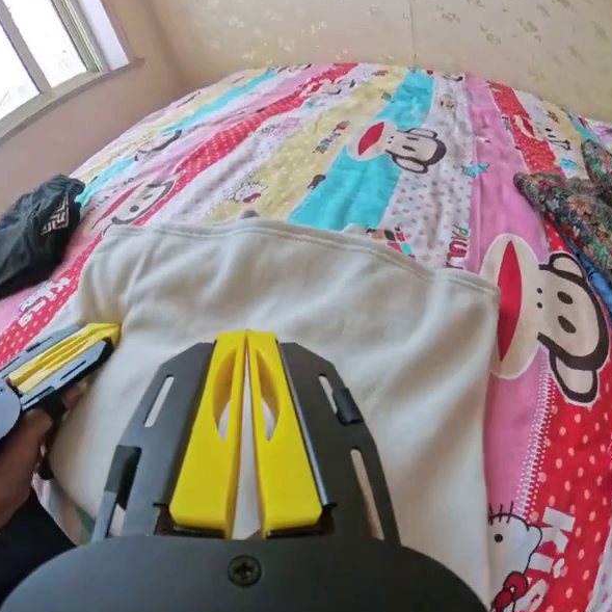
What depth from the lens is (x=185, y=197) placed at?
456 millimetres

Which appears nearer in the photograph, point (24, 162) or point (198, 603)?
point (198, 603)

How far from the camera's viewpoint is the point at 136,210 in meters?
0.479

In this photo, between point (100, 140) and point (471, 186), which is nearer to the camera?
point (471, 186)

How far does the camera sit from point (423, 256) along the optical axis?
0.339 metres

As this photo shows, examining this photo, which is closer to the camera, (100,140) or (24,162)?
(24,162)

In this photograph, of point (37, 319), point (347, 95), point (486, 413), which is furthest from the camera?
point (347, 95)

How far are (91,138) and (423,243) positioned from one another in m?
1.650

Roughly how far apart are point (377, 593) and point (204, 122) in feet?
3.370

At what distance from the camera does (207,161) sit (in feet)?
1.802

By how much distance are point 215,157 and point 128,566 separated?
65.8cm

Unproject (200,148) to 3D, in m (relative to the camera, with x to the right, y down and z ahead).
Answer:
(-0.231, -0.384, 0.611)

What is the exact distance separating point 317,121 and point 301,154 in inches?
6.90

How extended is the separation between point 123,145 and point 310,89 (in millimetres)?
667

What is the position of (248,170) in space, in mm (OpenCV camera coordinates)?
(-92, -243, 486)

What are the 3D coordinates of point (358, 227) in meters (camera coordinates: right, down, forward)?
(0.069, -0.101, 0.369)

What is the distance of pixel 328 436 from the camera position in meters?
0.075

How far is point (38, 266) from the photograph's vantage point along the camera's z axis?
1.292 ft

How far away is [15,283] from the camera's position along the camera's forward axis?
1.233 feet

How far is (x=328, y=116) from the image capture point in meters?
0.616

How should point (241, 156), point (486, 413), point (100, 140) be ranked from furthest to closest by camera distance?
1. point (100, 140)
2. point (241, 156)
3. point (486, 413)

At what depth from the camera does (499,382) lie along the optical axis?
0.231 metres

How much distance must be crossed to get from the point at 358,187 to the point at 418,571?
453mm
